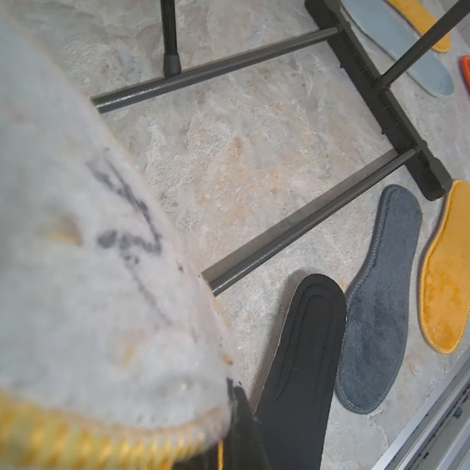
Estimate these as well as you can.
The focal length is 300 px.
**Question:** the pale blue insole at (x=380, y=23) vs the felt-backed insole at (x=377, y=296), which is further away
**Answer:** The pale blue insole

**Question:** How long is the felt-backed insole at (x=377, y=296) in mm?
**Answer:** 251 millimetres

